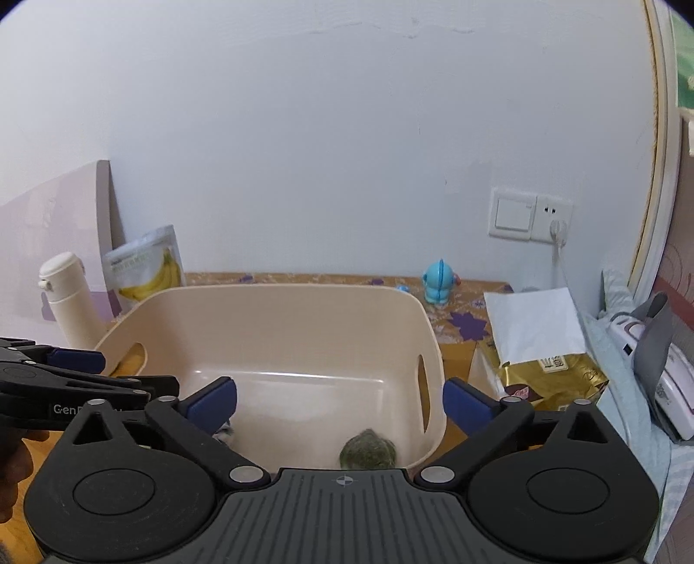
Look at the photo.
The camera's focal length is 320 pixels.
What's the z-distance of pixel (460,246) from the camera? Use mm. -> around 547 millimetres
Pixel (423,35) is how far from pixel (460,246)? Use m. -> around 0.376 metres
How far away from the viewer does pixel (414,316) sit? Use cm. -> around 28.5 centimetres
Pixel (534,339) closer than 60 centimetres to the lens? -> yep
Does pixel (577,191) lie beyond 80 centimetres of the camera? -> nope
